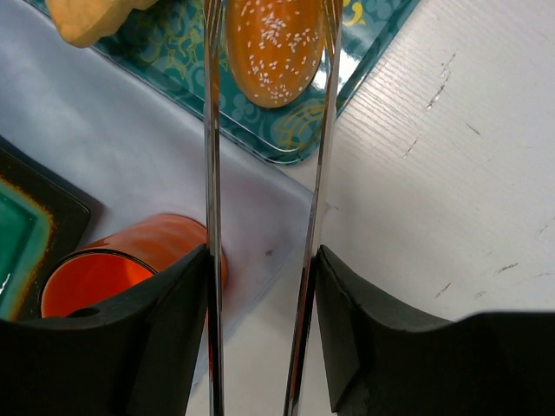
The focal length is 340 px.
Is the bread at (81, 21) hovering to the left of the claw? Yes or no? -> Yes
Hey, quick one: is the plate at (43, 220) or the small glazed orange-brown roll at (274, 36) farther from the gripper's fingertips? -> The plate
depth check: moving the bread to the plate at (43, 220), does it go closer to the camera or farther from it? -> Farther
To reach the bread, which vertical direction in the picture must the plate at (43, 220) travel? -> Up
